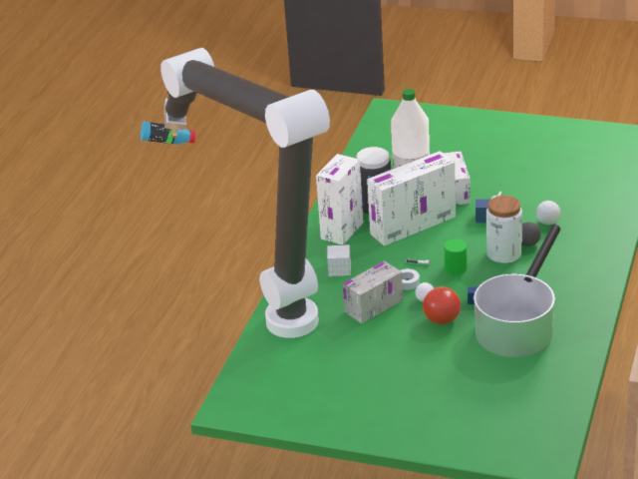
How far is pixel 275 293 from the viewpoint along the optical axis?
3427mm

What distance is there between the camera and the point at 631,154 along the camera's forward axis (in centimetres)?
400.9

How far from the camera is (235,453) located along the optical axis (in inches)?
174.69

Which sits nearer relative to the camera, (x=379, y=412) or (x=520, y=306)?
(x=379, y=412)

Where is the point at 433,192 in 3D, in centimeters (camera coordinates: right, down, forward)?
(26.7, -11.1, 375.0)

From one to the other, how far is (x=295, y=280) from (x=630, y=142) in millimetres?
1106

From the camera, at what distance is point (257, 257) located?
5.199 meters

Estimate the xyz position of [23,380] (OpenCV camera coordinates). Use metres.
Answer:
(-0.879, 0.419, 4.758)

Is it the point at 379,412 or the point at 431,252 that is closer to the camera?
the point at 379,412

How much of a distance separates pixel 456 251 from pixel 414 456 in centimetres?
61.2

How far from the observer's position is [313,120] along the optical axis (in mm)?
3105

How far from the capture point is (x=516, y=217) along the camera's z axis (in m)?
3.596

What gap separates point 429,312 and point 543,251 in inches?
11.41

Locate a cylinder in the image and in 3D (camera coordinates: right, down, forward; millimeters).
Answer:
(456, 256), at (309, 39, 3609)

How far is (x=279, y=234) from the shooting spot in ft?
10.928

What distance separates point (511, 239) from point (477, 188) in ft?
1.101

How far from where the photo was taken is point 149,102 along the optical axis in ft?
19.959

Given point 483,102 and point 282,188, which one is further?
point 483,102
